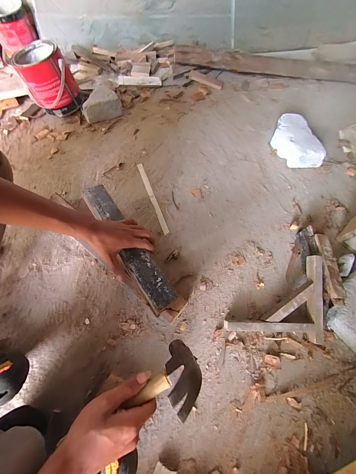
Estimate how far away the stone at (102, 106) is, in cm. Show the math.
Opposite edges: (82, 108), (122, 108)
Physical size ≈ 15.2 cm
Size in the image = 122 − 82 = 40 px
Focal length ≈ 200 px
Distance from the camera = focal length × physical size ÷ size in the image = 200 × 15.2 ÷ 40 = 76.0 cm
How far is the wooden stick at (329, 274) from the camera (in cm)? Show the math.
Opposite edges: (321, 234), (339, 305)
Physical size ≈ 17.8 cm
Size in the image = √((339 − 321)² + (305 − 234)²) = 73 px
Distance from the camera = focal length × physical size ÷ size in the image = 200 × 17.8 ÷ 73 = 48.8 cm
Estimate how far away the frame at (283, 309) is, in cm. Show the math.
Opposite edges: (223, 322), (324, 322)
Physical size ≈ 24.2 cm
Size in the image = 324 − 223 = 101 px
Distance from the camera = focal length × physical size ÷ size in the image = 200 × 24.2 ÷ 101 = 47.9 cm
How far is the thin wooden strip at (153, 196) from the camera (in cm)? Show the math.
Opposite edges: (138, 163), (167, 234)
Physical size ≈ 24.0 cm
Size in the image = √((167 − 138)² + (234 − 163)²) = 77 px
Distance from the camera = focal length × physical size ÷ size in the image = 200 × 24.0 ÷ 77 = 62.3 cm
